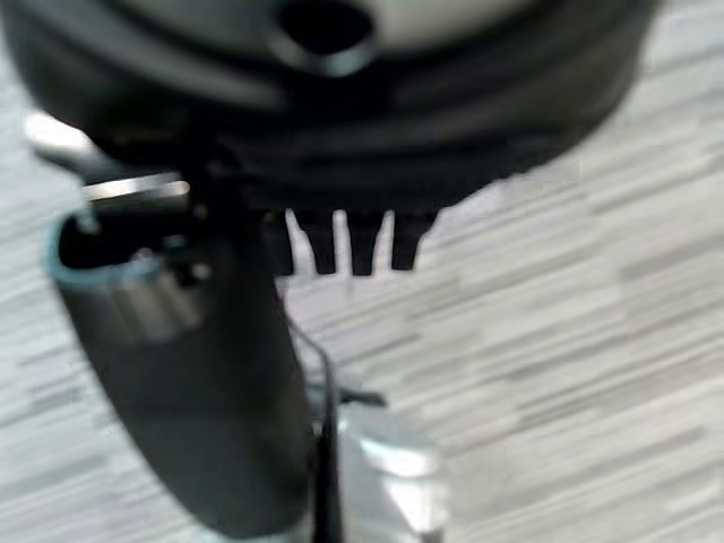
Q1. For point x=317, y=424 and point x=626, y=327, which is farther from the camera?
A1. Point x=626, y=327, I'd say.

Q2. what is distance of point x=460, y=450 to the camera
Round it.
A2. I'd estimate 64 cm.

Q3. What distance is point x=643, y=467 from the camera at? Round it.
A3. Around 66 cm.

Q4. I need to know if point x=82, y=436 is closer than 40 cm to the camera. Reply YES or NO.
A4. NO.

Q5. What depth would a depth sensor at the camera report for point x=632, y=195? Round it.
A5. Point x=632, y=195 sits about 63 cm away.

